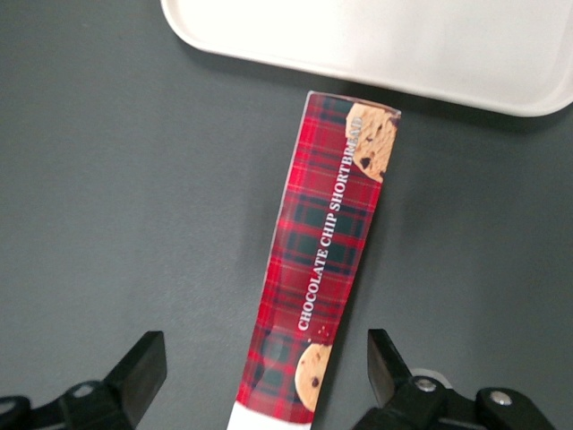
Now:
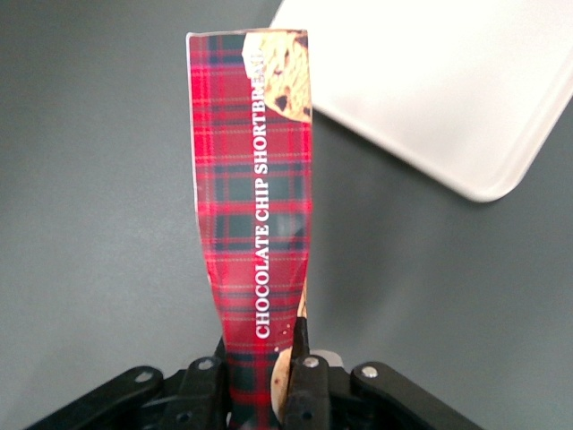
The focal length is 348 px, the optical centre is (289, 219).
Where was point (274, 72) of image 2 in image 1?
moved
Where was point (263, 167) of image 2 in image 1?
moved
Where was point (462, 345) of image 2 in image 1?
[540, 355]
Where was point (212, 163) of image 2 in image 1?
moved
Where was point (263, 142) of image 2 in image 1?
moved
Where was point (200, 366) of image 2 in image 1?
on the gripper
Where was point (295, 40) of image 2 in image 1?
moved
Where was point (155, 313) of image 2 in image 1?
hidden
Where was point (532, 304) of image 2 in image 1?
out of view
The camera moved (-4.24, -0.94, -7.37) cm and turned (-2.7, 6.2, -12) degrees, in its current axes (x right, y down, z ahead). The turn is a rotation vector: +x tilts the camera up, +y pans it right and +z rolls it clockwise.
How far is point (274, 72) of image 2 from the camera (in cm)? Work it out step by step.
In image 1: it moved, so can't triangulate
Estimated depth ≈ 10.1 cm
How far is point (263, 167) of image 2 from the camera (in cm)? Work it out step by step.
In image 1: it moved, so can't triangulate
Estimated depth ≈ 10.5 cm
